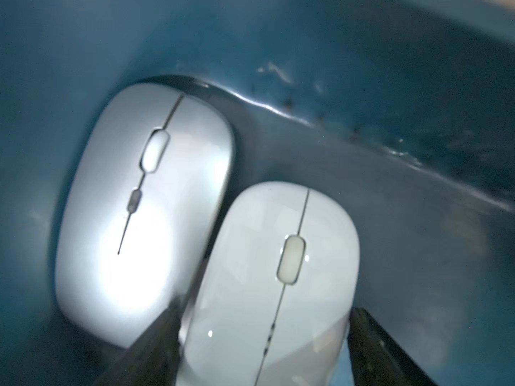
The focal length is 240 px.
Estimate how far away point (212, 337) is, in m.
0.082
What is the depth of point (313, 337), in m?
0.080
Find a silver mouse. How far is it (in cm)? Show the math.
Pixel: (147, 204)
Edge pixels: (96, 335), (182, 93)
Apparent size = sqrt((182 - 96)**2 + (335 - 93)**2) = 257 px
Actual size ~ 10.0 cm
Distance from the camera = focal length * actual size / apparent size = 240 * 10.0 / 257 = 9.3 cm
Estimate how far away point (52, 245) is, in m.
0.099
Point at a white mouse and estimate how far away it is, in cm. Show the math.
Pixel: (270, 289)
Edge pixels: (199, 287), (350, 312)
Apparent size = sqrt((350 - 199)**2 + (312 - 287)**2) = 153 px
Actual size ~ 5.3 cm
Distance from the camera = focal length * actual size / apparent size = 240 * 5.3 / 153 = 8.3 cm
